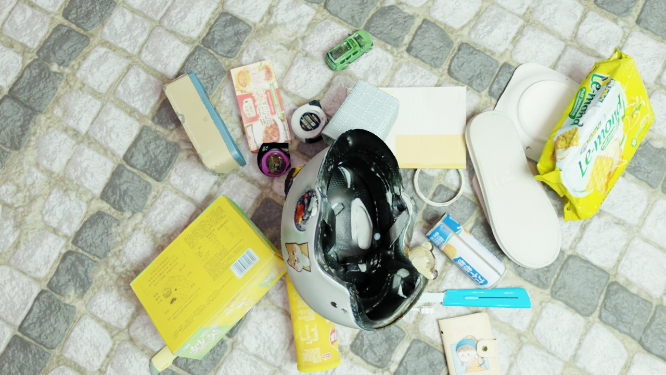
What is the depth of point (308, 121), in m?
0.812
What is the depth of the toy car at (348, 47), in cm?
84.4
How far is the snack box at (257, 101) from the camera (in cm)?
83.8
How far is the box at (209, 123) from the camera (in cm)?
80.4
